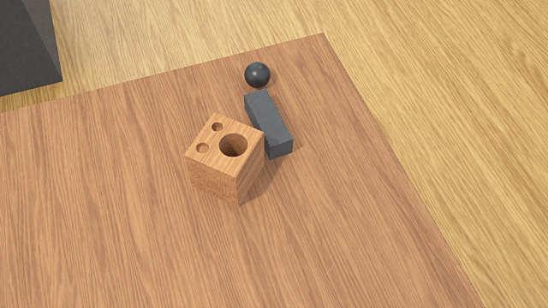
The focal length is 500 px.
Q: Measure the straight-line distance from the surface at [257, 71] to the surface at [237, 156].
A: 14.2 centimetres
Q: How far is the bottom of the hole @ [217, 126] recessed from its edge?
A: 1.1 centimetres
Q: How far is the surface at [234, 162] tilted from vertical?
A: 90°
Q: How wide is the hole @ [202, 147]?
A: 1.6 centimetres
